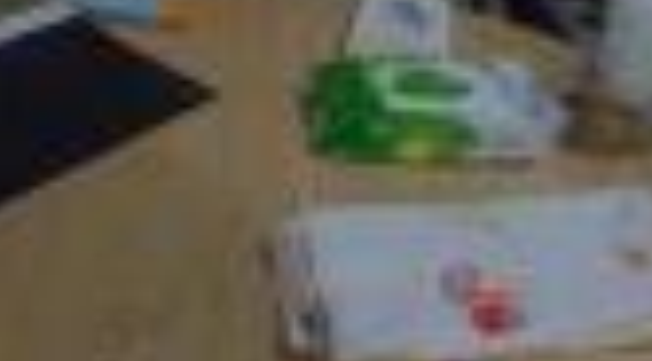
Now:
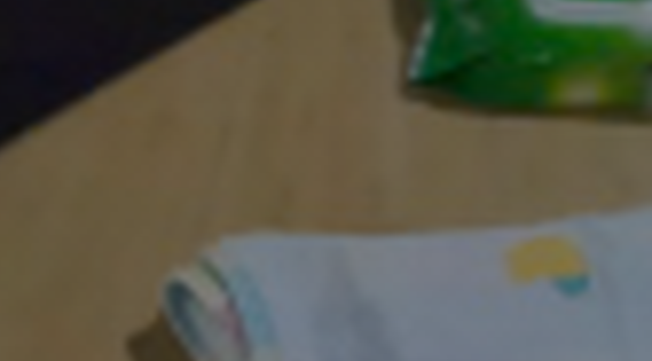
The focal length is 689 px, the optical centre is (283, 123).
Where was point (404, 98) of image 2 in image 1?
[307, 155]
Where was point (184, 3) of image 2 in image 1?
[166, 101]
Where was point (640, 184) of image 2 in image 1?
[451, 199]
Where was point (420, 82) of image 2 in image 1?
[317, 147]
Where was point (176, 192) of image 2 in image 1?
[178, 198]
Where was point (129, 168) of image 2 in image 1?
[147, 186]
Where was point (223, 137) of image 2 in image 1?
[202, 172]
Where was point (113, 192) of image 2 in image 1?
[140, 197]
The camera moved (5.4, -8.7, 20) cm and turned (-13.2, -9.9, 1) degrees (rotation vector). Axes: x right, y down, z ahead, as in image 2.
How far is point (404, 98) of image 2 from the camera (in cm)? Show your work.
Match in image 1: (307, 155)
Lens distortion: small
With the camera's turn undone = (307, 155) rotated by (13.2, 9.9, -1) degrees = (429, -8)
Parallax in y = -8 - 98 = -106 px
Pixels from centre = -8 - 123 = -131 px
Depth = (focal length · move down - pixels from centre · move ahead) / parallax = (689 · (-8.7) - (-131) · 20) / (-106) = (-5994.3 - (-2620)) / (-106) = -3374.3 / (-106) = 31.8 cm
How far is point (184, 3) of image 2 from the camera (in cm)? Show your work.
Match in image 1: (166, 101)
Lens distortion: small
With the camera's turn undone = (166, 101) rotated by (13.2, 9.9, -1) degrees = (283, -60)
Parallax in x = 283 - 184 = 99 px
Pixels from centre = 283 - 283 = 0 px
Depth = (focal length · move right - pixels from centre · move ahead) / parallax = (689 · 5.4 - 0 · 20) / 99 = (3720.6 - 0) / 99 = 3720.6 / 99 = 37.6 cm
